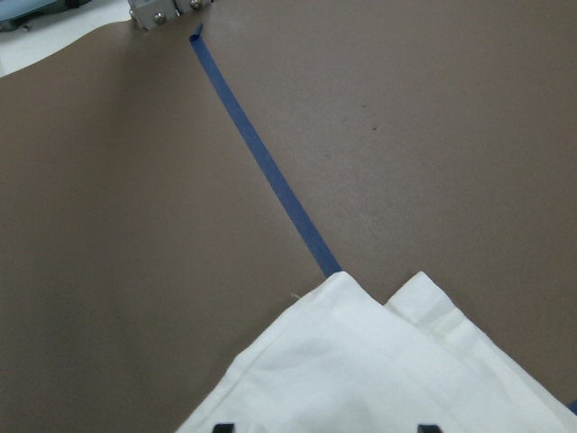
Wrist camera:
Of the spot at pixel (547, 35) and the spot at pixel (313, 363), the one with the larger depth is the spot at pixel (547, 35).
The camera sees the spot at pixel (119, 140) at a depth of thirty centimetres.
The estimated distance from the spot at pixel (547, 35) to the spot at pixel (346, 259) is twenty-two centimetres.
